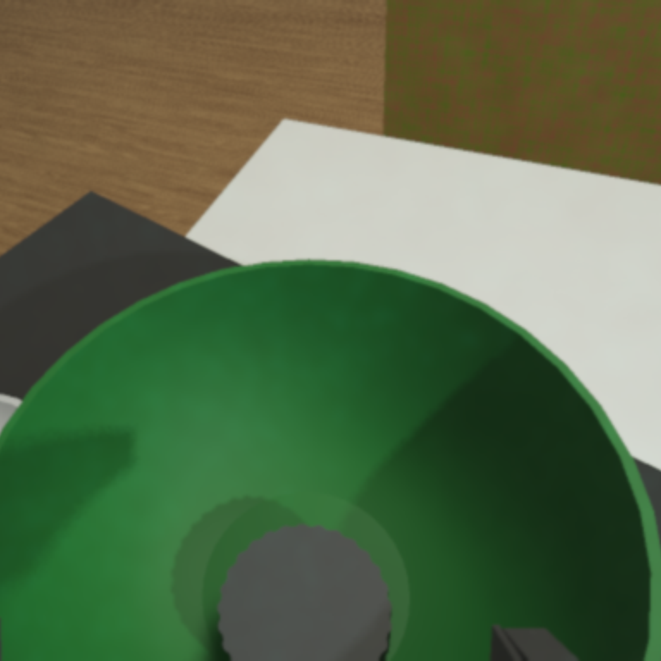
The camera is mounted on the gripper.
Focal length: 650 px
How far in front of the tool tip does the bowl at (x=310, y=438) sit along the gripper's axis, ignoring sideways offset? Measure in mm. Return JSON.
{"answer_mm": 164}
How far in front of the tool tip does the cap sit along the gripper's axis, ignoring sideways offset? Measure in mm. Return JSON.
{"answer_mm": 101}
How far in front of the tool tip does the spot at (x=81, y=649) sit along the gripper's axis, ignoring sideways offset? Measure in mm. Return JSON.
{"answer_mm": 98}
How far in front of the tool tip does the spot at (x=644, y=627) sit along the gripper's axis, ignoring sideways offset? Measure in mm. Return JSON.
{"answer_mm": 47}
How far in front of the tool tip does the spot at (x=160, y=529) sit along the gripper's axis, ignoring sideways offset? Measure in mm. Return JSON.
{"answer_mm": 143}
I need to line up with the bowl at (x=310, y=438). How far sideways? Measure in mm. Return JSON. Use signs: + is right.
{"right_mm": 24}
